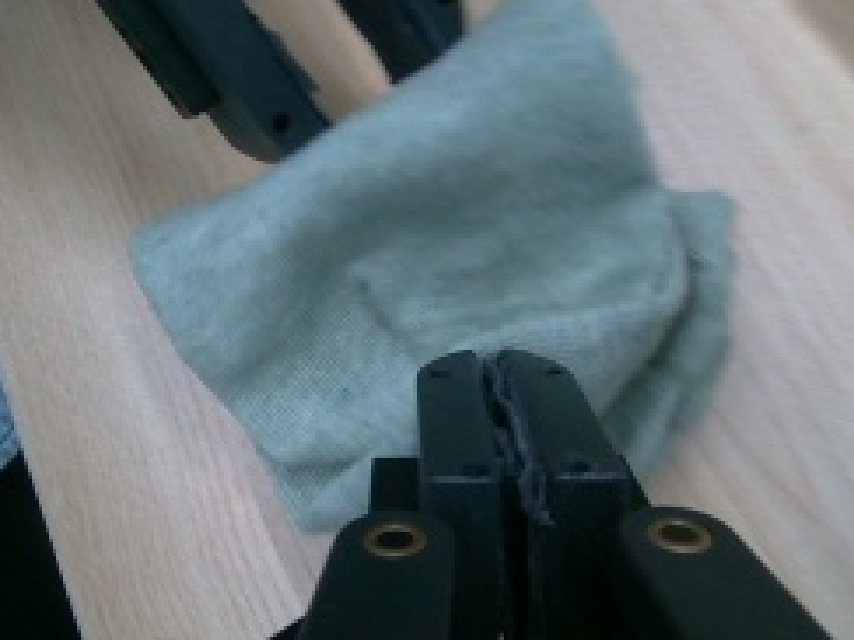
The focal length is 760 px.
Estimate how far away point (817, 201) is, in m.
0.139
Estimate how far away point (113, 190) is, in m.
0.164
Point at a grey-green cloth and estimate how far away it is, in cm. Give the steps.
Pixel: (470, 225)
Endpoints: (254, 440), (657, 175)
Size in pixels = √((657 − 254)² + (440 − 175)²) = 482 px
Actual size ≈ 6.5 cm
Depth = focal length × actual size / size in pixels = 760 × 6.5 / 482 = 10.2 cm
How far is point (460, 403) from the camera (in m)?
0.081
